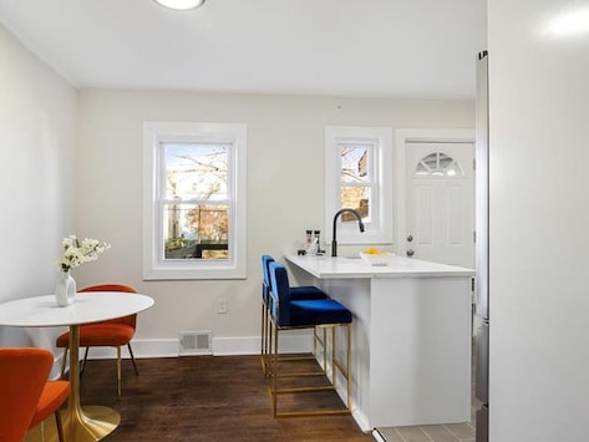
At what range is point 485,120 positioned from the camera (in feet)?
3.95

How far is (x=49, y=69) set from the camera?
2.72 meters

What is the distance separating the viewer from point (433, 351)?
7.40 feet

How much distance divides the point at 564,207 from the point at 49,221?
124 inches

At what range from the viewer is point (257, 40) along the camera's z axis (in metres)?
2.46

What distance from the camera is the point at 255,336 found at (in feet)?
11.2

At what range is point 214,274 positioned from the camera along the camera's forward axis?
11.1ft

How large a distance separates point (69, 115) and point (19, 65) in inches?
28.7

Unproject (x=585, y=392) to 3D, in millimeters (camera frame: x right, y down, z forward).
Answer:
(622, 369, 817)

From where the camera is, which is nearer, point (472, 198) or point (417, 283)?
point (417, 283)

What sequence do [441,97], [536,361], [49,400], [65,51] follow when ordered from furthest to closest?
1. [441,97]
2. [65,51]
3. [49,400]
4. [536,361]

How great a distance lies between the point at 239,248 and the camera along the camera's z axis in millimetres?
3414

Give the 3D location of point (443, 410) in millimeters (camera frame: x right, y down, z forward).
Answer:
(910, 1163, 2279)

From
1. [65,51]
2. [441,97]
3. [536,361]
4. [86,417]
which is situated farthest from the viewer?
[441,97]

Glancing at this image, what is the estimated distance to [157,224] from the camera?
343 centimetres

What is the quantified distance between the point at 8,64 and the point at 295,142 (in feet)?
7.46

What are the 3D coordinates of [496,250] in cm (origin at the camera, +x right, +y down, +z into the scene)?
(60, 9, 112)

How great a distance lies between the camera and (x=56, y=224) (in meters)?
2.85

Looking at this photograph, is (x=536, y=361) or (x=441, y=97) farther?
(x=441, y=97)

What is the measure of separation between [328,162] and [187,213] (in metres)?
1.48

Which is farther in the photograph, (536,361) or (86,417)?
(86,417)

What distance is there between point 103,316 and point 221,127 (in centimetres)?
210

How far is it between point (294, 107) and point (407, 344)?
2.36 metres
